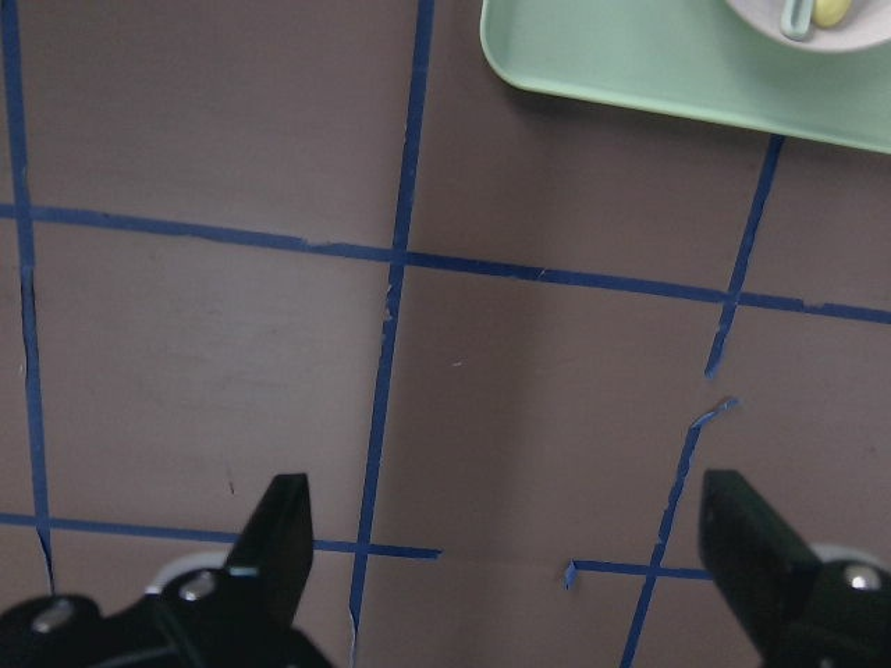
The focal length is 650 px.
1. The plate located at (865, 28) — left of the gripper or not? Answer yes or no.
No
2. The plate located at (865, 28): how far in front of the fingers, along the direction the hand points?
About 0.28m
